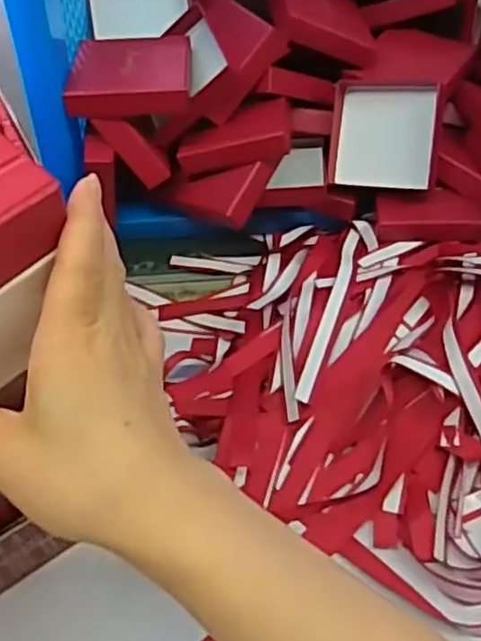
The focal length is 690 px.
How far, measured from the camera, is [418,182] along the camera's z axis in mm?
539

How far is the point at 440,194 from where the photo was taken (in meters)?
0.560

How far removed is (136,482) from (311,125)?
16.27 inches

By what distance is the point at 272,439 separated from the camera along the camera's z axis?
19.95 inches

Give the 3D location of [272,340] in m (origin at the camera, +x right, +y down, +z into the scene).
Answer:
(0.025, 0.014, 0.531)

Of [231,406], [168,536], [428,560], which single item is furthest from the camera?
[231,406]

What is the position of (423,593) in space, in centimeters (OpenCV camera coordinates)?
(11.7, 16.9, 46.3)

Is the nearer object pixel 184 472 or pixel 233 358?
pixel 184 472

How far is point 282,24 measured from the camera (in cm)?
53.7

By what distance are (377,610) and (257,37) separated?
1.391ft

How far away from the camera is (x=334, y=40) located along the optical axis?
550 mm

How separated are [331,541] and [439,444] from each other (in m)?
0.097

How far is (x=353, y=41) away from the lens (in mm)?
561

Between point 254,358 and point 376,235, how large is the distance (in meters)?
0.157

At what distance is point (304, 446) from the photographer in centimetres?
50.5

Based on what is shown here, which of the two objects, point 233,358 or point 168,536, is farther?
point 233,358

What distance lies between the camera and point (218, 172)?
0.569 meters

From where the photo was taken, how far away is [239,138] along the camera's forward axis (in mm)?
545

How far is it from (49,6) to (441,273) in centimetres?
35.0

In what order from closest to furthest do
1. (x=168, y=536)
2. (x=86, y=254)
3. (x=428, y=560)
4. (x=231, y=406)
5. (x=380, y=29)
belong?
(x=168, y=536) < (x=86, y=254) < (x=428, y=560) < (x=231, y=406) < (x=380, y=29)

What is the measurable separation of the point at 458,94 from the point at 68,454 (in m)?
0.485

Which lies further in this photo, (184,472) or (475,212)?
(475,212)

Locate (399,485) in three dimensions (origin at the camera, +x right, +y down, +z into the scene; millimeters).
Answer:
(108, 109, 486)
